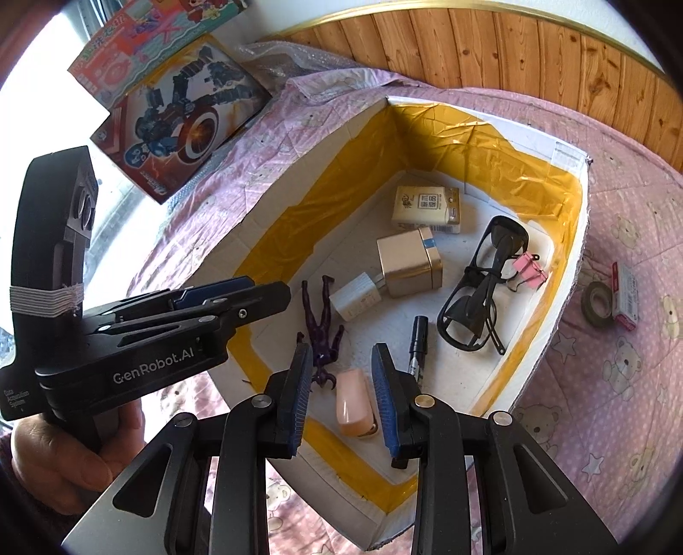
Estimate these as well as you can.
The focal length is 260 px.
The depth of point column 211, row 274 is 208 mm.
The distance separating point column 462, row 319 and point column 467, row 148 is roughly 178 mm.
In this image, the depth of point column 409, row 224 is roughly 275 mm.
In camera coordinates, point column 396, row 405 has a depth of 76 mm.
The scene depth at point column 430, row 290 is 246 mm.
From the camera, point column 368, row 141 is more distant than point column 462, row 319 by 63 mm.
The distance from point column 368, row 141 to point column 211, row 274 is 213 mm.
Point column 467, row 148 is at a depth of 228 mm.
